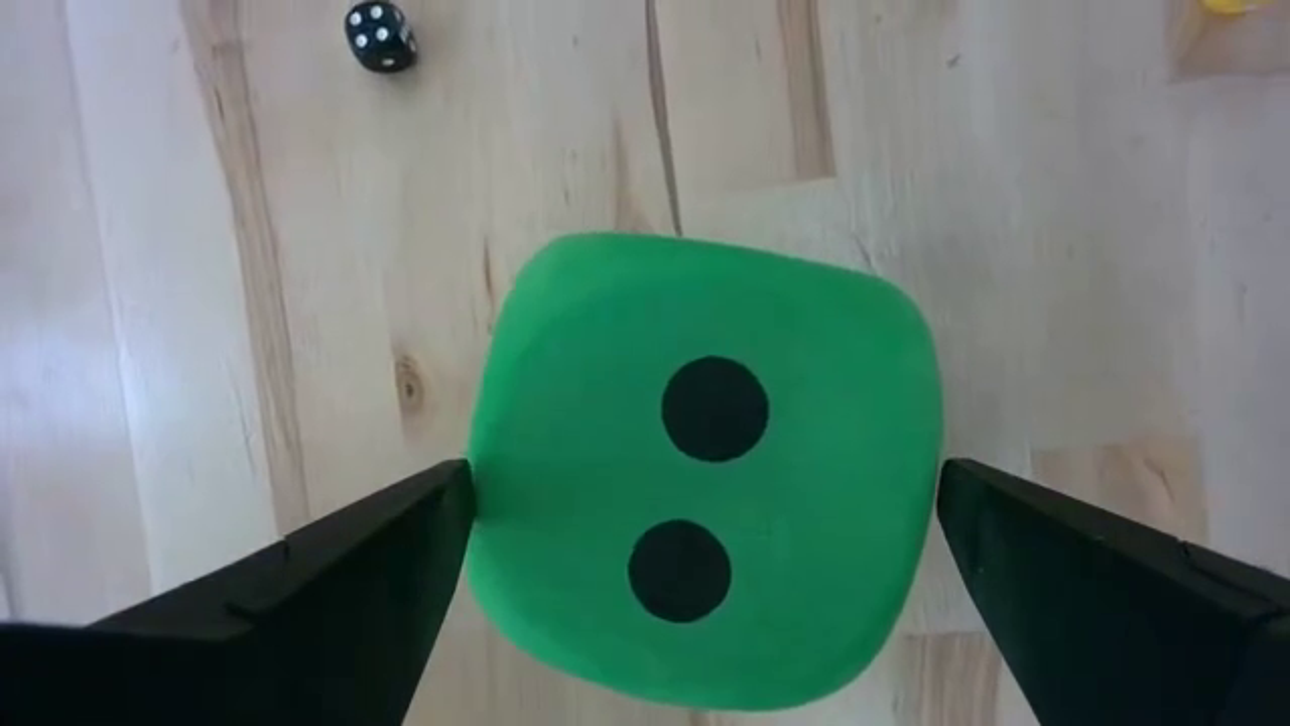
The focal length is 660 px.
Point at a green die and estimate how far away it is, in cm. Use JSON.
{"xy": [706, 434], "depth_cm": 10.6}
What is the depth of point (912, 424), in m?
0.10
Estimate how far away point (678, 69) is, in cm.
17.9
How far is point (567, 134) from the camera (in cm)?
18.2
